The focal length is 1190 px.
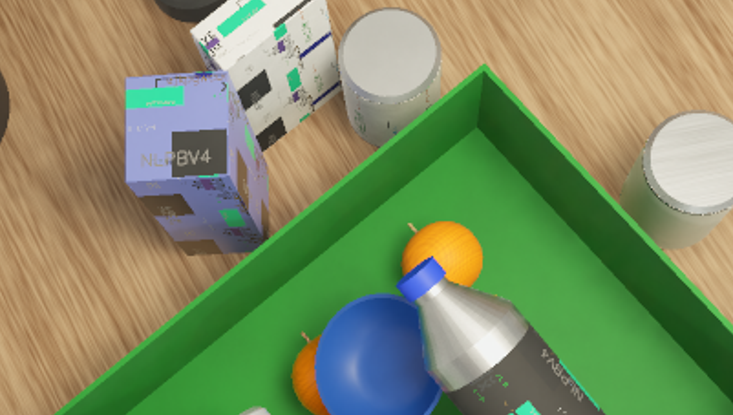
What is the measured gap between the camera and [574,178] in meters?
0.837

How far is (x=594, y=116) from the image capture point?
0.955 m

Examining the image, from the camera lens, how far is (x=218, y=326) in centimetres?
88.9

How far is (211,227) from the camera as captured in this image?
860mm

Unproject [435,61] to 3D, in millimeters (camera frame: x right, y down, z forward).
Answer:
(49, -103, 857)

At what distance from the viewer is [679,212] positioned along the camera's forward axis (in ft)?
2.720

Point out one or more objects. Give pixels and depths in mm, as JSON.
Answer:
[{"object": "box", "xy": [275, 48], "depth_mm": 818}, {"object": "bottle", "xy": [516, 392], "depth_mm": 728}, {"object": "can", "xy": [388, 72], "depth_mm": 856}]

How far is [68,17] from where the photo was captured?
3.288ft

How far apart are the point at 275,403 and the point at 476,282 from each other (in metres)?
0.180

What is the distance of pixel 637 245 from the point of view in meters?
0.824

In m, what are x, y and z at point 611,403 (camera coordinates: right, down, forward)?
(0.181, 0.145, 0.891)

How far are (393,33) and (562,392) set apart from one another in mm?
287

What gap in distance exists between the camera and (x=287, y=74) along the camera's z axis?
2.848 ft
